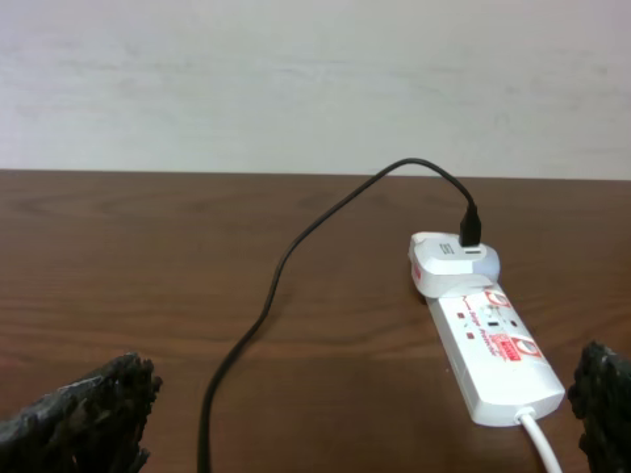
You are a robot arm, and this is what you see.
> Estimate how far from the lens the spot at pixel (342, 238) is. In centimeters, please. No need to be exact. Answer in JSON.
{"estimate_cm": 47}
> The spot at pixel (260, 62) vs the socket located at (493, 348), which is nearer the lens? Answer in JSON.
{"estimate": "socket located at (493, 348)"}
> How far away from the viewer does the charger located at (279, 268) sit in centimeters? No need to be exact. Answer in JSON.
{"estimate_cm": 40}
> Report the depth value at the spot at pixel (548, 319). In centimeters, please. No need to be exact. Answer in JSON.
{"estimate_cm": 35}
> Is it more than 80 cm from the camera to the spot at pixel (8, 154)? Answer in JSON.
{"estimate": false}
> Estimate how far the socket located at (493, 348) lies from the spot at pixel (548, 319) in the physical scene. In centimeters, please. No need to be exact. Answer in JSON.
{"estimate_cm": 10}
